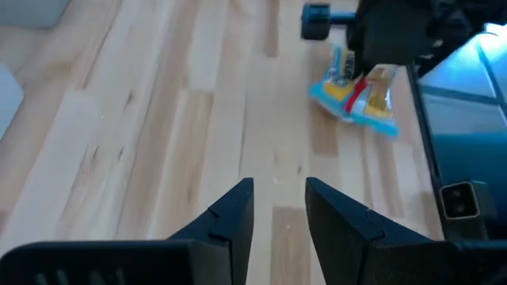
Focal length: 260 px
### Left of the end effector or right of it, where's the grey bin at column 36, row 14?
Left.

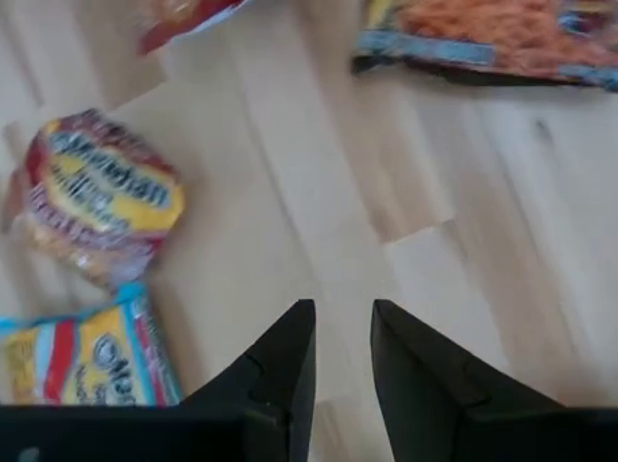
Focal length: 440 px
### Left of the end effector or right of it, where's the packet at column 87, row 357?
Left.

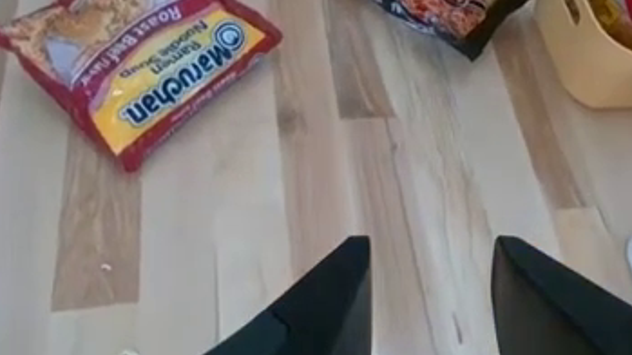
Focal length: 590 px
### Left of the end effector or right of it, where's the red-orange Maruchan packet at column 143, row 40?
Left.

